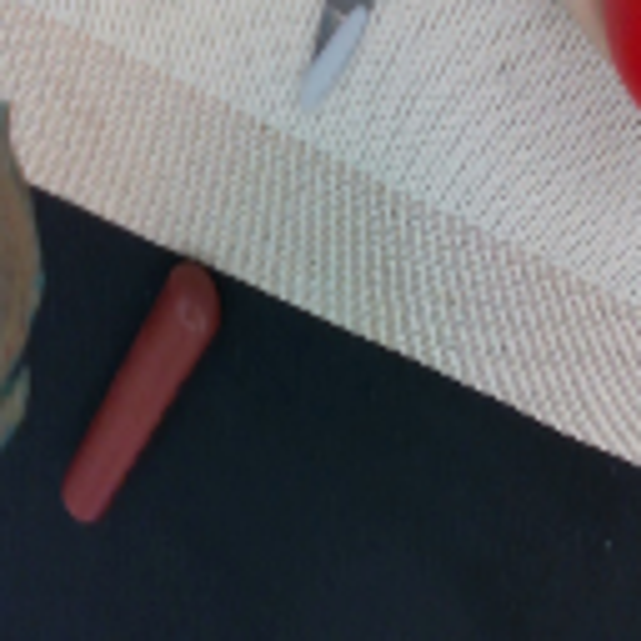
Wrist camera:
Looking through the camera, point (x=473, y=217) is about 17 centimetres away.
In camera coordinates, point (x=458, y=122) has a depth of 16 centimetres.
The direct distance between point (x=473, y=217) and point (x=458, y=122) works out to 2 centimetres.
